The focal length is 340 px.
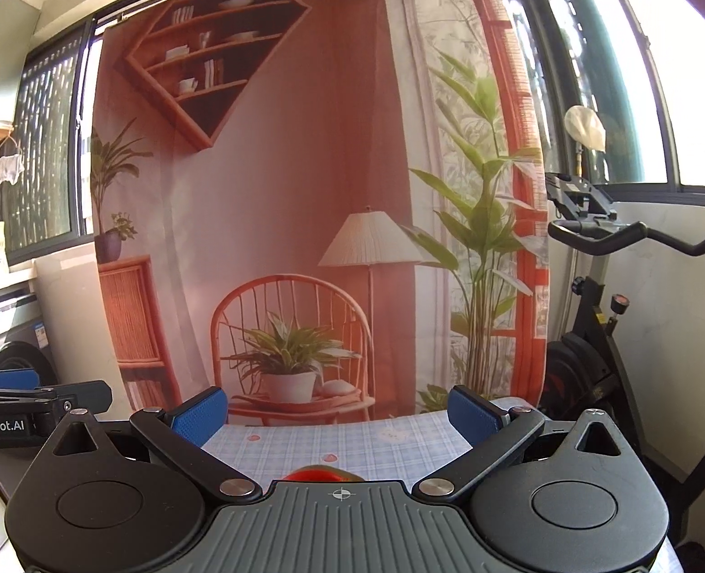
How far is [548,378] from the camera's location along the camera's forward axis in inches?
38.51

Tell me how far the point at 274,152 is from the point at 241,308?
0.395m

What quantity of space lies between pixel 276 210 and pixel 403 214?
301 mm

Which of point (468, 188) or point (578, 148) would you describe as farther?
point (578, 148)

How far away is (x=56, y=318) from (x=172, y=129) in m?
1.196

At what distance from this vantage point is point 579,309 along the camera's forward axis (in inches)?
33.85

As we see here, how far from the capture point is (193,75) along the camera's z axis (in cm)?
70.9

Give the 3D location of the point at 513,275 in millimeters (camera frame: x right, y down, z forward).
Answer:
(434, -35, 843)

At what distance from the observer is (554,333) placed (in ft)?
3.852

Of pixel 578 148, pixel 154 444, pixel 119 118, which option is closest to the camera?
pixel 154 444

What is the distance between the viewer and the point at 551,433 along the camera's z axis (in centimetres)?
7.0

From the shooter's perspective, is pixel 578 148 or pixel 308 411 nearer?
pixel 308 411

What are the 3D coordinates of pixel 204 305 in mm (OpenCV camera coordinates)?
(-382, 45, 822)

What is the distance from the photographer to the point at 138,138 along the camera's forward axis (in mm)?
732

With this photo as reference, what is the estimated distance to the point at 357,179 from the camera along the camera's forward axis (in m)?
0.777

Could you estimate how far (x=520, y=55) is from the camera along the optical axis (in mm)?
748

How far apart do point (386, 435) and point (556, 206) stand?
75.2cm

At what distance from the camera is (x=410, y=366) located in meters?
0.884

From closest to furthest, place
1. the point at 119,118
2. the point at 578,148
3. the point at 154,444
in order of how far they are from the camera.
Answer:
the point at 154,444, the point at 119,118, the point at 578,148

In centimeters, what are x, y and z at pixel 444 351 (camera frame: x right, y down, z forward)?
(25.0, 17.3, 88.1)

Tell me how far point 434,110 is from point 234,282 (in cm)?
66.4

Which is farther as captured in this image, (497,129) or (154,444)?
(497,129)

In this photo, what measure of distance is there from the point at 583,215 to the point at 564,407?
588 millimetres
